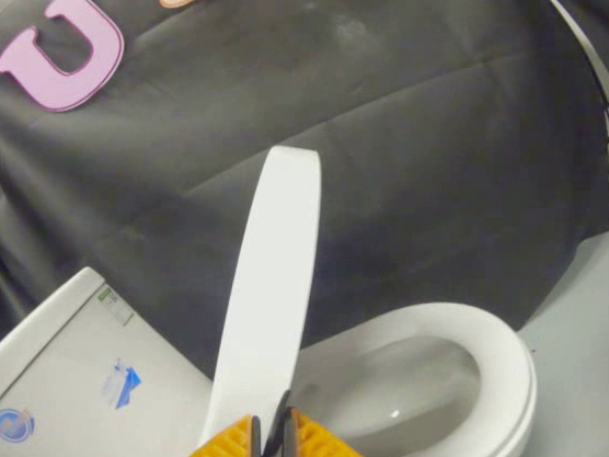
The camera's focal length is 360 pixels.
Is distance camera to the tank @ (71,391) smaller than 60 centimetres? yes
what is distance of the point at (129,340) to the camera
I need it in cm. 47.0 centimetres
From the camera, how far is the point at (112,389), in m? 0.377 metres
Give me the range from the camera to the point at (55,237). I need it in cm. 66.1 centimetres
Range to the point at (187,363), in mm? 562 millimetres
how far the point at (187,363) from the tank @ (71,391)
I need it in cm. 26.1 centimetres
